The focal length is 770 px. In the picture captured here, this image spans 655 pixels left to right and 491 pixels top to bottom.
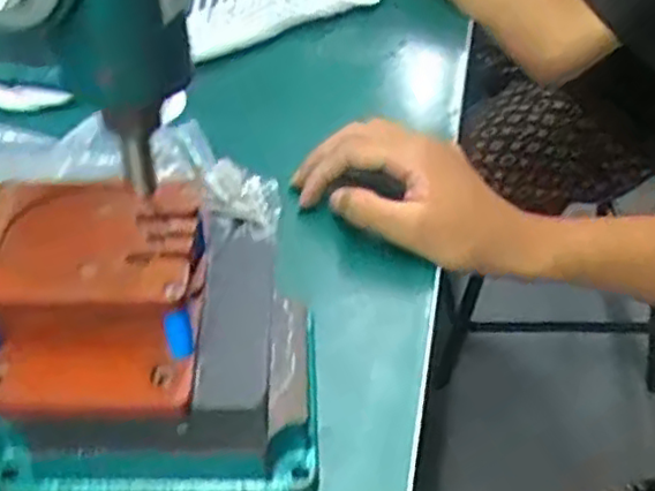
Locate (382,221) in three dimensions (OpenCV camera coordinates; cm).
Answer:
(3.1, -1.3, 43.5)

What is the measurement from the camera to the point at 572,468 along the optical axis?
1267mm

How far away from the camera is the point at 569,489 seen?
1254 mm

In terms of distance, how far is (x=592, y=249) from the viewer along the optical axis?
45.1 cm

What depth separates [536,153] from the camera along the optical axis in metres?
0.895

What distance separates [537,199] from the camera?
0.914 m

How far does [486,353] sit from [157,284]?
104.7 cm

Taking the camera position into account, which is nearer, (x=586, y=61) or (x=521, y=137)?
(x=586, y=61)

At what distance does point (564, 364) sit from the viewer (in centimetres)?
128.7

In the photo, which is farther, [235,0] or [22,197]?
[235,0]

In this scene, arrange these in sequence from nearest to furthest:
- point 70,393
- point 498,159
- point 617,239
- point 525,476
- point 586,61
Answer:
point 70,393
point 617,239
point 586,61
point 498,159
point 525,476

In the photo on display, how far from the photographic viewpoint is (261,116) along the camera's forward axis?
0.637m

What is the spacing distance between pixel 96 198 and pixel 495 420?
106.2 centimetres

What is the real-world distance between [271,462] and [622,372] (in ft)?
3.621

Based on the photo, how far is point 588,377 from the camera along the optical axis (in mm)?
1290

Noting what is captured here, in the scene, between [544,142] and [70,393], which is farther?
[544,142]

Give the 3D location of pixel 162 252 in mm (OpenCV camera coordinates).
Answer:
(-63, 3, 288)

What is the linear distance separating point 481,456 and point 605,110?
0.613m

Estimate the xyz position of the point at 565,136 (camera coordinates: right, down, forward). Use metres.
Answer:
(0.276, -0.126, 0.904)

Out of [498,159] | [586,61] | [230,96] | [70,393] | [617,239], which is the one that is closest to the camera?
[70,393]

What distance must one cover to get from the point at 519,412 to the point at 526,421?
19 mm

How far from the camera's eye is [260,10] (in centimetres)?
62.2

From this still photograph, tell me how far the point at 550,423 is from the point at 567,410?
0.117ft
